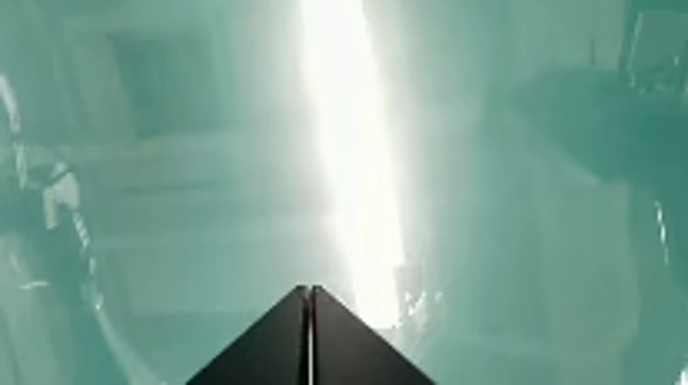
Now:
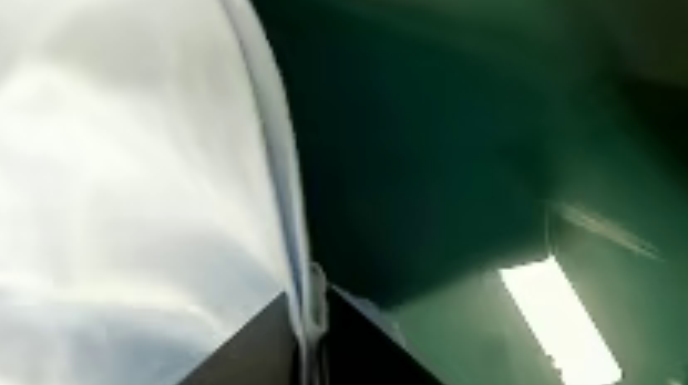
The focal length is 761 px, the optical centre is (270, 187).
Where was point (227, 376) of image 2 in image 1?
on the gripper
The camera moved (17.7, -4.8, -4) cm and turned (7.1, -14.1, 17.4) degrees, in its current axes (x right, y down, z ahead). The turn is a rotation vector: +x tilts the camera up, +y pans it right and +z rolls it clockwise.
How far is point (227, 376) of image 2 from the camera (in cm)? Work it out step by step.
In image 1: it moves with the camera, so can't triangulate
Depth by eye ≈ 11.9 cm
